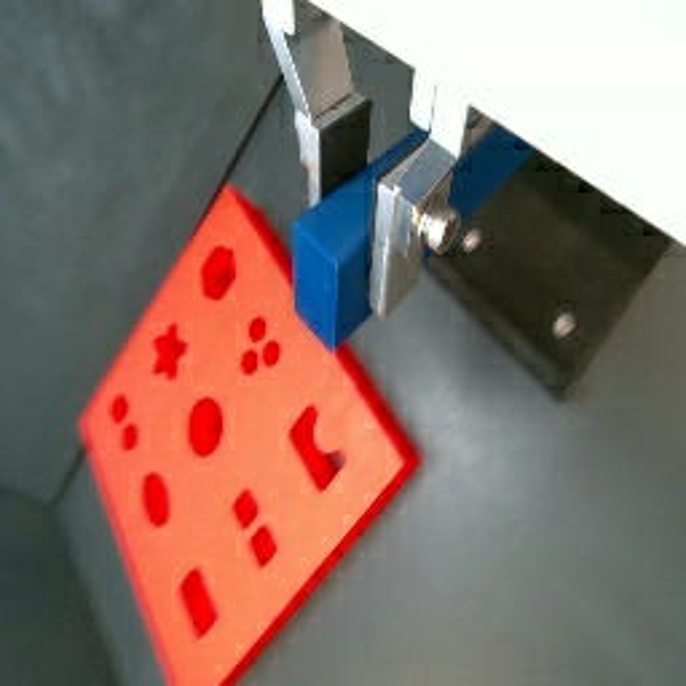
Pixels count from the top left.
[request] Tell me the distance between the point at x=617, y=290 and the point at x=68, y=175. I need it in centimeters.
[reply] 45.7 cm
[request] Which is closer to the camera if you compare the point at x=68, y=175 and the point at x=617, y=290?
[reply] the point at x=617, y=290
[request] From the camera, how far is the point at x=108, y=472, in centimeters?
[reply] 38.2 cm
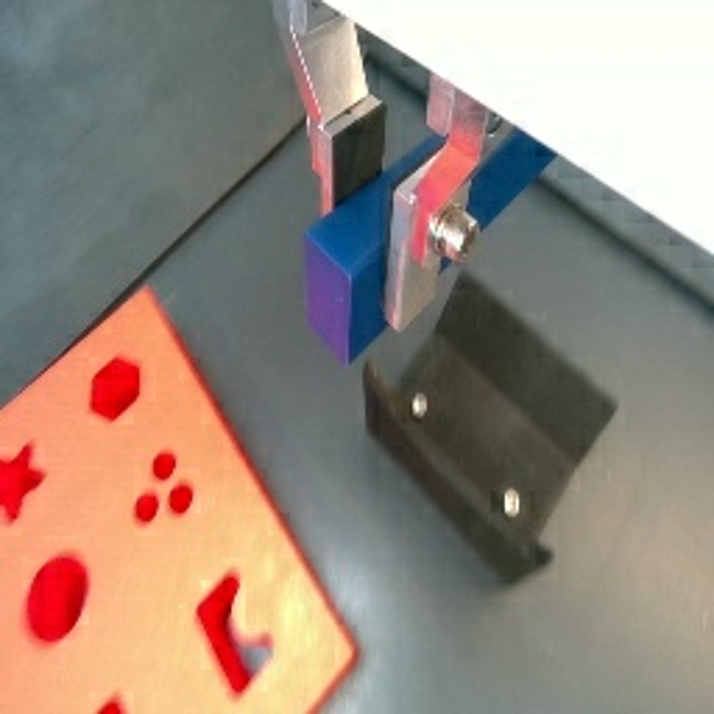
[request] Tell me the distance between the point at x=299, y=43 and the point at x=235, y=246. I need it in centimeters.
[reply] 27.6 cm
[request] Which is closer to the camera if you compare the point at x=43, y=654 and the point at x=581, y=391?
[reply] the point at x=43, y=654
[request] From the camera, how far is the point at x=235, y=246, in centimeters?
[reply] 38.0 cm
